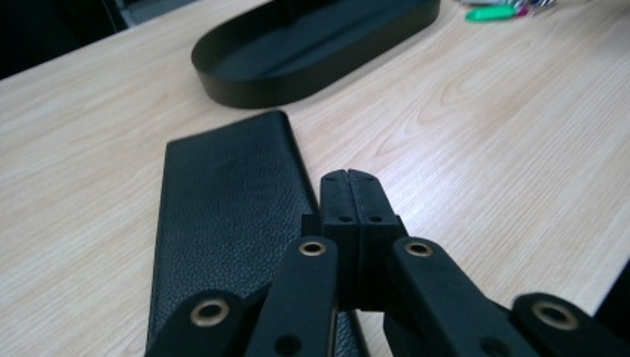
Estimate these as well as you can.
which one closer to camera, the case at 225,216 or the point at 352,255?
The point at 352,255, by the look of it.
